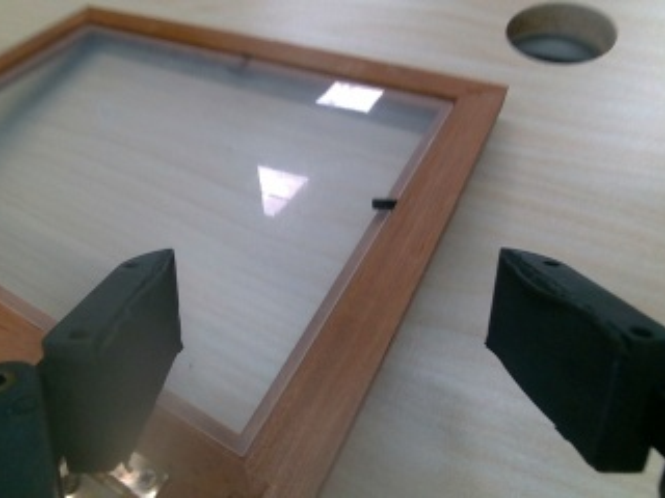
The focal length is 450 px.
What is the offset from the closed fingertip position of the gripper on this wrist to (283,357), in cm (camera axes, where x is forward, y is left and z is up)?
(4.8, 1.7, -3.3)

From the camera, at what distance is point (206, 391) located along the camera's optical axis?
0.16 meters

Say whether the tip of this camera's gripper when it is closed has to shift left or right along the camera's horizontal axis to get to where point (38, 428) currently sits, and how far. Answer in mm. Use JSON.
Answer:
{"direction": "left", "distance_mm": 36}

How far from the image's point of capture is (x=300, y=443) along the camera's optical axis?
0.310 feet

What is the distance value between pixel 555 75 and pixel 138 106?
0.21 meters

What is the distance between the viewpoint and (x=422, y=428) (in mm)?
146

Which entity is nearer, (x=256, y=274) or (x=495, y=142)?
(x=256, y=274)

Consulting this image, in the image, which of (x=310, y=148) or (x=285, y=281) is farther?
(x=310, y=148)

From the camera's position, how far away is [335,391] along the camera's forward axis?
0.10 meters

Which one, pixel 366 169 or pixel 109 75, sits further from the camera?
pixel 109 75

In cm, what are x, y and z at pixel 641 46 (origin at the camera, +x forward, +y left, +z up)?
(22.3, -14.4, 9.5)

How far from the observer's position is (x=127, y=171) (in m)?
0.22

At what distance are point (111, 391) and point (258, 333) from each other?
0.10m

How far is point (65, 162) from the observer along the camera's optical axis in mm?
224

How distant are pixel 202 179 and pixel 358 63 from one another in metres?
0.10

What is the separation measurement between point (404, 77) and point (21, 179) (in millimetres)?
200

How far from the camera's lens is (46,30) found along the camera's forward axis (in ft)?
0.87

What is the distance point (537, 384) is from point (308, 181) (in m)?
0.14

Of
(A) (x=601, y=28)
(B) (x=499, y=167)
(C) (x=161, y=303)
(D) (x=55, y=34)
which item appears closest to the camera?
(C) (x=161, y=303)

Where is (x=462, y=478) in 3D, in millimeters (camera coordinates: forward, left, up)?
(138, -39, -69)

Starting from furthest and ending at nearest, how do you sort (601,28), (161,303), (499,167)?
1. (601,28)
2. (499,167)
3. (161,303)

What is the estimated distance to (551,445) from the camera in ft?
0.46

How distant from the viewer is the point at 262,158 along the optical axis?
0.691 ft

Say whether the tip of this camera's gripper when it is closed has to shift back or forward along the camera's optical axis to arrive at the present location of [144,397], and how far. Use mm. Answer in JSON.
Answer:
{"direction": "back", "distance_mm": 32}

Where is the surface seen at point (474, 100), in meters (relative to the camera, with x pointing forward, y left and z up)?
(0.199, -0.061, 0.064)

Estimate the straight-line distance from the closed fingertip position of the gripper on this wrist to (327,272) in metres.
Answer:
0.06

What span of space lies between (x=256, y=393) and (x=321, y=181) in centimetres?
9.4
